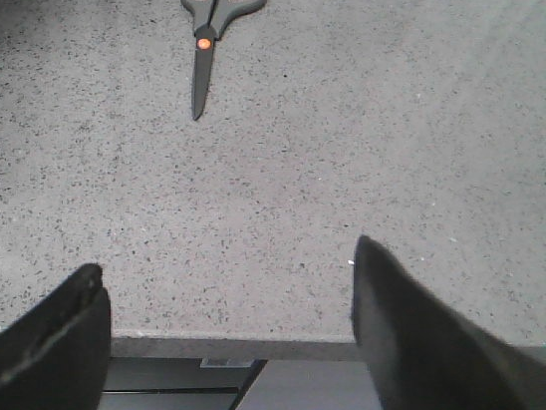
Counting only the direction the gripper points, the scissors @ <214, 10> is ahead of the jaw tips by 0.365 m.
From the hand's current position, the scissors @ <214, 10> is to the left.
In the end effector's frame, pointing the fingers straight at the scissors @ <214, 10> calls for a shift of 0.014 m left and 0.042 m up.
